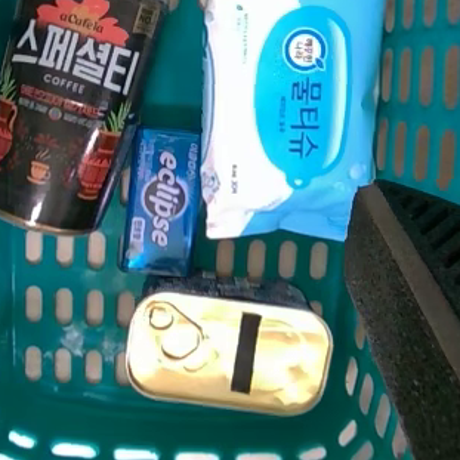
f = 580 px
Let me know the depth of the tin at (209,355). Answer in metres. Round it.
Looks like 0.29 metres.
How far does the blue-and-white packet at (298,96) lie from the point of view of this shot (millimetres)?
The camera is 266 millimetres from the blue-and-white packet at (298,96).
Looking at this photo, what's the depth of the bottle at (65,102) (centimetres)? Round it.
25 centimetres or so.
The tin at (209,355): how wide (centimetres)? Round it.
6 centimetres
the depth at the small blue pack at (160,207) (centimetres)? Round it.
30 centimetres.
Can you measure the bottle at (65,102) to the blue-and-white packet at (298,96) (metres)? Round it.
Close to 0.10 metres.
